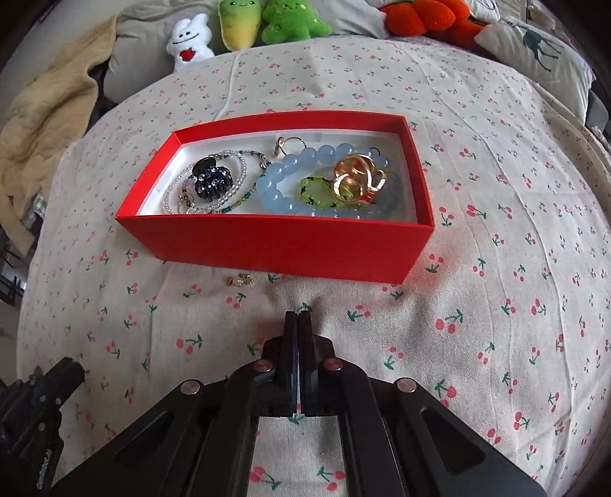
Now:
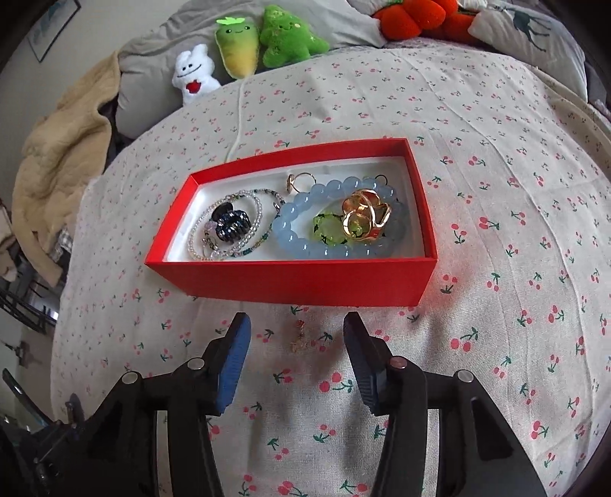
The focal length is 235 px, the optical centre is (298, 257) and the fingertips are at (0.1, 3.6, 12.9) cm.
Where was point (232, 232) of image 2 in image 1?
[212, 188]
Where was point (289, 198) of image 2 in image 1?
[276, 160]
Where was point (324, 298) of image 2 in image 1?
[306, 266]
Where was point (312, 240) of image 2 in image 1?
[299, 201]
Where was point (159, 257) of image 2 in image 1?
[131, 212]
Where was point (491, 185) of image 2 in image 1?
[480, 177]
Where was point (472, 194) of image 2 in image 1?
[461, 182]
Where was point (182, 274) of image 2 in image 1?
[153, 232]
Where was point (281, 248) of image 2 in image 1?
[264, 207]
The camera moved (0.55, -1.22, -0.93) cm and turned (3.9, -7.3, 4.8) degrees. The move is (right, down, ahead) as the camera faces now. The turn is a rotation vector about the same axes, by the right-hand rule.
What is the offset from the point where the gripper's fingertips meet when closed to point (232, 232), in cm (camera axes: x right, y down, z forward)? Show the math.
In image 1: (212, 188)
Lens distortion: too large to triangulate
Depth by eye ≈ 14.7 cm
Right of the camera ≈ -4.3 cm
Down from the camera ≈ -1.6 cm
Offset = (right, down, depth) − fingertips = (-4.3, -1.6, 14.7) − (0.1, 3.6, 12.9) = (-4.4, -5.2, 1.8) cm
Is that point where the fingertips would close? no
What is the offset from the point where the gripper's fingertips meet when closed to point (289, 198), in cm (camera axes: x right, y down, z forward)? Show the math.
In image 1: (276, 160)
Lens distortion: too large to triangulate
Depth by eye ≈ 16.1 cm
Right of the camera ≈ -0.6 cm
Down from the camera ≈ -4.2 cm
Offset = (right, down, depth) − fingertips = (-0.6, -4.2, 16.1) − (0.1, 3.6, 12.9) = (-0.7, -7.8, 3.2) cm
Is that point where the fingertips would close? no
